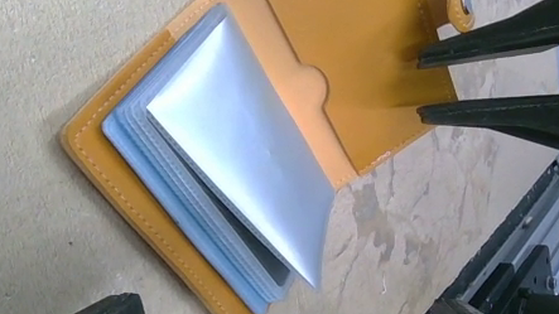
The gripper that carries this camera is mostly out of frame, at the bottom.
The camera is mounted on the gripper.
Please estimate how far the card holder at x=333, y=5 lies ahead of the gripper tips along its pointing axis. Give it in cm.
11.9 centimeters
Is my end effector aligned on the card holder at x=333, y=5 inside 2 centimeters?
No
